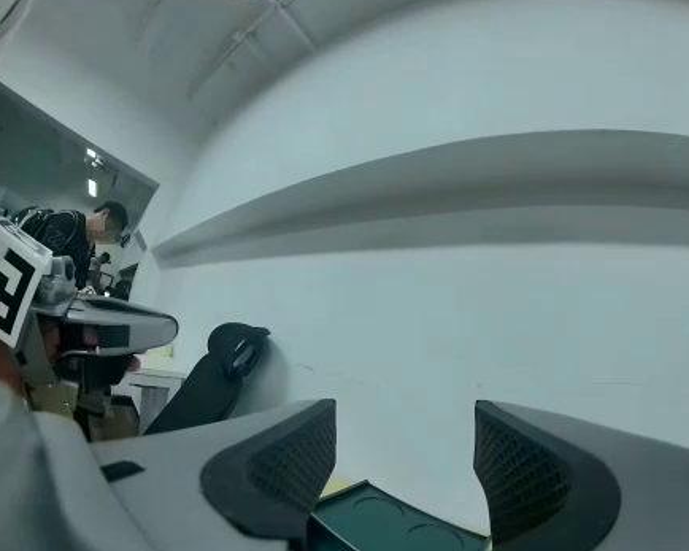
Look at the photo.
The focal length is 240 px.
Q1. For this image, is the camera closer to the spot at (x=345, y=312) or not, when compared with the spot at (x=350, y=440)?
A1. no

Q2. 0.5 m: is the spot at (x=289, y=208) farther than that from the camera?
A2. yes

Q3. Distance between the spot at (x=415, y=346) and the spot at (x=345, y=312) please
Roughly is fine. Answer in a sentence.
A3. The distance of the spot at (x=415, y=346) from the spot at (x=345, y=312) is about 0.22 m.

